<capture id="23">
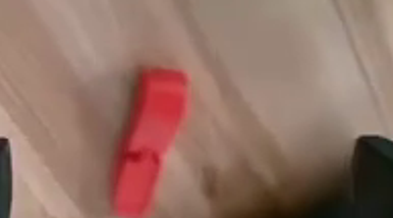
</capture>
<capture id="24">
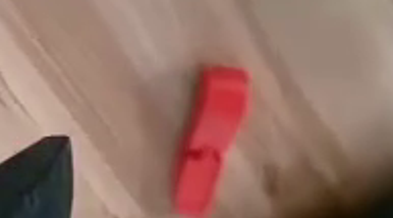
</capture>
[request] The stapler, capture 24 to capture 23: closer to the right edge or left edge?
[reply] left edge
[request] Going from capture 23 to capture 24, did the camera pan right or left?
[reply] left
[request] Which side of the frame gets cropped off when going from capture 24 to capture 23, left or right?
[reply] left
